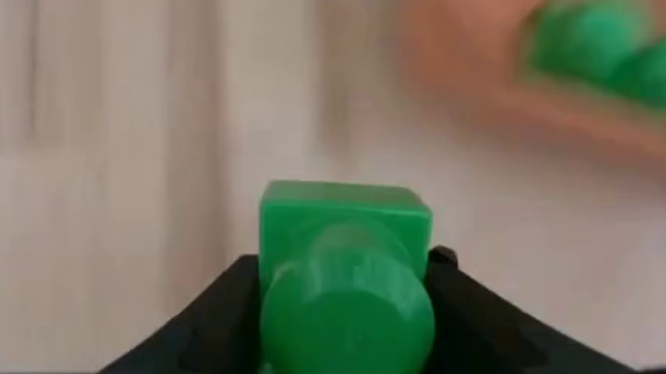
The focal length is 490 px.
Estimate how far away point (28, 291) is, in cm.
17.1
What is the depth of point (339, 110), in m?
0.18
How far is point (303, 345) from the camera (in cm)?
7.2
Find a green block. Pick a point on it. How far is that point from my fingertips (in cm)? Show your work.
Where the fingertips would meet: pixel (324, 272), depth ≈ 10.9 cm
Green block: pixel (339, 286), depth ≈ 7.0 cm
Ahead = object depth - fingertip depth = 7.0 - 10.9 = -3.9 cm
Right of the fingertips ≈ -0.1 cm
Down from the fingertips ≈ -0.5 cm
Total distance = sqrt(ahead^2 + right^2 + down^2) = sqrt((-3.9)^2 + (-0.1)^2 + (-0.5)^2) = 3.9 cm
